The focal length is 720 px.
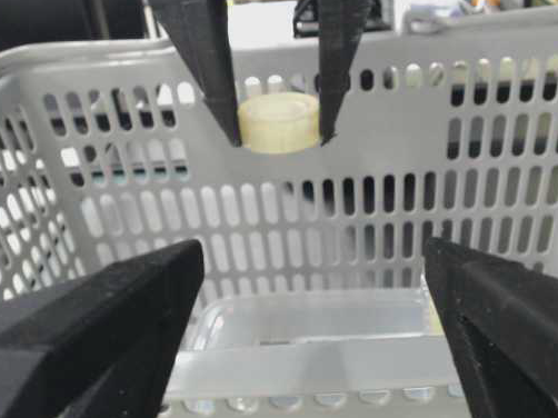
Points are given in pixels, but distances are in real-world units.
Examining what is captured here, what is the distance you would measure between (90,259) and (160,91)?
12.4 cm

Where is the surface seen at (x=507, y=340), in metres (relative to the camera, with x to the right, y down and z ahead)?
(0.036, 0.021, 0.112)

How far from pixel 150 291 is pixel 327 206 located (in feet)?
1.059

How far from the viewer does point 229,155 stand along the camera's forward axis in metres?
0.426

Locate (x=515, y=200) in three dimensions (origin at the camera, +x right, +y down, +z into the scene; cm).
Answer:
(14.6, -0.5, 44.3)

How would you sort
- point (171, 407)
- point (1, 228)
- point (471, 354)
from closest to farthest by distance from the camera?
point (471, 354)
point (171, 407)
point (1, 228)

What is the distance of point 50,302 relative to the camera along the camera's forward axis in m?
0.105

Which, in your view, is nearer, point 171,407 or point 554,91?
point 171,407

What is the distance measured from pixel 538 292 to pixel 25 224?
338 mm

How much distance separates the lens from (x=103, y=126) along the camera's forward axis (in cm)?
40.6

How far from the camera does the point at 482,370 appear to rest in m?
0.129

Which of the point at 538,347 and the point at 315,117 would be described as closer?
the point at 538,347

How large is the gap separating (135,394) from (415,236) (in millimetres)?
345

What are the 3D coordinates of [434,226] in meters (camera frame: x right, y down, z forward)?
(0.097, 0.011, 0.452)

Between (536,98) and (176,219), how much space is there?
22.5 centimetres

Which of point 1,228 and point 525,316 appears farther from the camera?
point 1,228

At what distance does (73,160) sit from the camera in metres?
0.430

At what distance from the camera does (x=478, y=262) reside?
0.128 m

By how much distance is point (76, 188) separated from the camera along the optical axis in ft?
1.442

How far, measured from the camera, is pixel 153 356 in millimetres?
137

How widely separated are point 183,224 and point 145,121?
7.2 cm

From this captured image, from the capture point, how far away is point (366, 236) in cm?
45.2

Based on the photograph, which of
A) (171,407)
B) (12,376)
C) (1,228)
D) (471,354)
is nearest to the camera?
(12,376)
